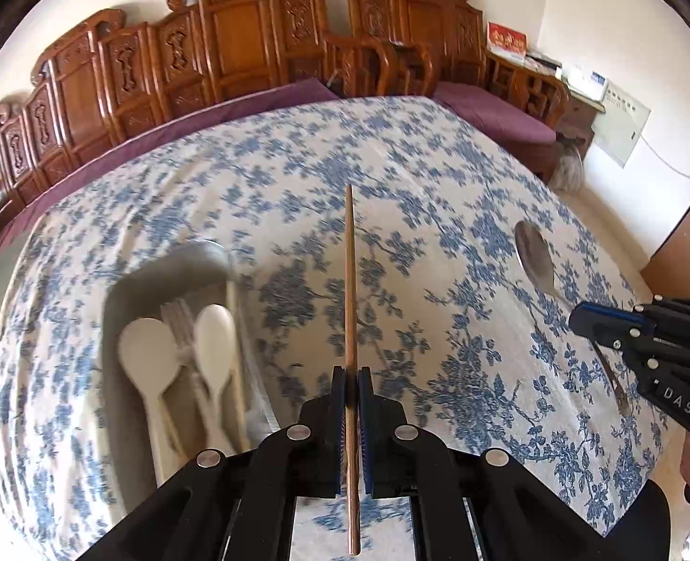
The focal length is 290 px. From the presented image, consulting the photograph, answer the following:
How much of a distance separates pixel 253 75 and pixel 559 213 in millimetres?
1134

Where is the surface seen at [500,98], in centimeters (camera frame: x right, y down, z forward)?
(73.8, -90.3, 105.8)

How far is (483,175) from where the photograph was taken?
0.378 metres

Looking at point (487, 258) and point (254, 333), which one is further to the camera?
point (487, 258)

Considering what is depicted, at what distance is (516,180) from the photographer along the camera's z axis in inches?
15.02

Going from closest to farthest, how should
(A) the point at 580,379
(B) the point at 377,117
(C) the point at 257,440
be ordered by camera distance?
(C) the point at 257,440 → (A) the point at 580,379 → (B) the point at 377,117

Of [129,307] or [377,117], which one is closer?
[129,307]

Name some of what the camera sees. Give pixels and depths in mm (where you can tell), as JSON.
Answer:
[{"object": "spoon", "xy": [535, 259]}, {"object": "brown wooden chopstick", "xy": [350, 285]}, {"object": "grey tray", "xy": [116, 304], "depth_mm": 194}]

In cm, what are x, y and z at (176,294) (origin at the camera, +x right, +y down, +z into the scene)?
(-15.7, 1.0, 23.9)

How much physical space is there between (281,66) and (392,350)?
1.186m

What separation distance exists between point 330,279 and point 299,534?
0.692 ft

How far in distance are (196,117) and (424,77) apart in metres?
0.774

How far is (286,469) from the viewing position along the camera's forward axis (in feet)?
0.206

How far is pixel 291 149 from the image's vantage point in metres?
0.408

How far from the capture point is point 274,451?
6.9cm

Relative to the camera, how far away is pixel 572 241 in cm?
30.6

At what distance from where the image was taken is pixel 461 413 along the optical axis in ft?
0.619

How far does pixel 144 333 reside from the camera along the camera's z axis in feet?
0.637
